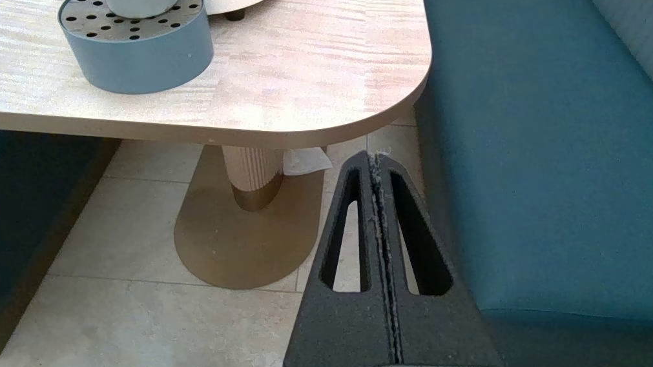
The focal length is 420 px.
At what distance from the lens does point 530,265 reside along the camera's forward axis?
59.7 centimetres

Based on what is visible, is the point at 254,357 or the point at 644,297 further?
the point at 254,357

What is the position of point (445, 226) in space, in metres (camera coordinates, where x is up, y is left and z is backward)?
(-0.078, -0.215, -0.748)

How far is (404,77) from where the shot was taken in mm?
400

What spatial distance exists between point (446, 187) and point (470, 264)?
17.6 cm

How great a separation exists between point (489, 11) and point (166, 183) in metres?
1.032

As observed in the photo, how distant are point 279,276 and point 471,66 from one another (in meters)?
0.685

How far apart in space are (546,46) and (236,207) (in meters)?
0.911

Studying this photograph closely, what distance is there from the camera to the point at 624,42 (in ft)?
3.493

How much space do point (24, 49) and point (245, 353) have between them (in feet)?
2.454

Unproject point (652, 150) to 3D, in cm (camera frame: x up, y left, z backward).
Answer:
(6.2, -61.0, -75.9)

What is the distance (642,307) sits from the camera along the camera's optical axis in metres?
0.571

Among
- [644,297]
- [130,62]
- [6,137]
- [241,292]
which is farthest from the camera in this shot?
[241,292]

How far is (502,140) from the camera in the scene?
770mm

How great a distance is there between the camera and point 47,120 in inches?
13.46

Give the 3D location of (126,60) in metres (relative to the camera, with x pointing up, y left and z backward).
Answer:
(0.100, 0.162, -0.337)

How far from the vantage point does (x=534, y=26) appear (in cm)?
105.3

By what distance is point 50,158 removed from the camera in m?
0.978

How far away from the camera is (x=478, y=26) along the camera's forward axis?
104.7 centimetres

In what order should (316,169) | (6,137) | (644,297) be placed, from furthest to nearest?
(316,169) > (6,137) > (644,297)

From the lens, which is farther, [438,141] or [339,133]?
[438,141]

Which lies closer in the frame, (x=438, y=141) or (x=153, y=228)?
(x=438, y=141)

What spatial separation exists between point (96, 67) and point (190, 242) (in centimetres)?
83.2
